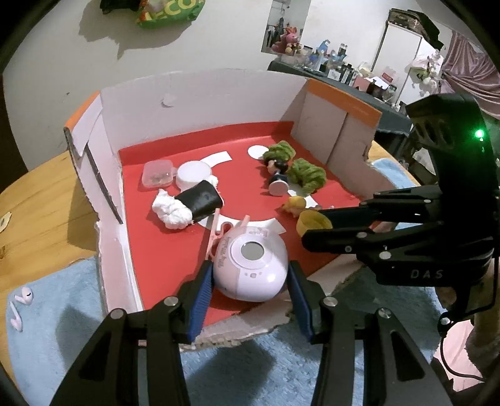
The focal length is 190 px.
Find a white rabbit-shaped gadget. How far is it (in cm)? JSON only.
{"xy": [253, 269], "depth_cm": 10.2}
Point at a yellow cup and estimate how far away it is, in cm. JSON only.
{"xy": [308, 220], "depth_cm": 15.7}
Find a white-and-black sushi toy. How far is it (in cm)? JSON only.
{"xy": [187, 206], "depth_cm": 15.6}
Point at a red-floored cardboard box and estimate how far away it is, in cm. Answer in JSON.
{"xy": [194, 103], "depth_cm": 19.0}
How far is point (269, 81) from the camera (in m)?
0.208
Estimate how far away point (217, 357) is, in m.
0.106
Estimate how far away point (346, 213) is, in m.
0.153
